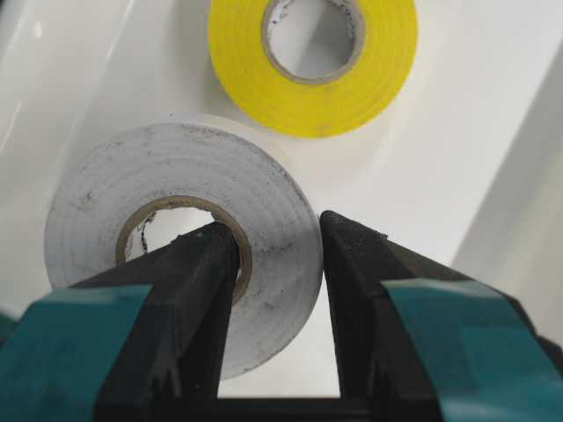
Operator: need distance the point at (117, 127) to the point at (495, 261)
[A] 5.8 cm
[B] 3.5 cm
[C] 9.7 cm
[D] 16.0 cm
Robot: D
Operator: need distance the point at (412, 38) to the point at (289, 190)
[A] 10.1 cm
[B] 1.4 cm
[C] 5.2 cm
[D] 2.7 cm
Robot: A
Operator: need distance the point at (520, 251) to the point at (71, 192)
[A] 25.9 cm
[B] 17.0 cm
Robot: B
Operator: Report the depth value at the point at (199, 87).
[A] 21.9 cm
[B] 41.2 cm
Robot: A
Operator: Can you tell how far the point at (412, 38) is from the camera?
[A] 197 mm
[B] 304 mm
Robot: A
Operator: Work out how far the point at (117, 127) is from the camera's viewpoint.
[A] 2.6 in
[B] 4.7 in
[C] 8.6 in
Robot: C
